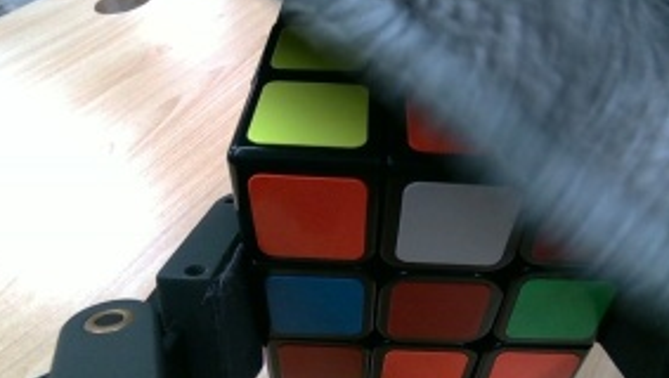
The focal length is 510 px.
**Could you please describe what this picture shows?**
A scrambled puzzle cube with coloured stickers sits beside black gripper parts over a light wooden surface, with a blurry grey-blue object covering the upper right.

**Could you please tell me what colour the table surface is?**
Light wood brown

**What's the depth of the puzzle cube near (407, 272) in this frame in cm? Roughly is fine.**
Roughly 8 cm from the viewpoint.

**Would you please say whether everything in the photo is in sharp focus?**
No, the fuzzy object at the upper right is badly blurred.

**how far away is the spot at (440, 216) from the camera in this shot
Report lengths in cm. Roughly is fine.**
I'd estimate 7 cm.

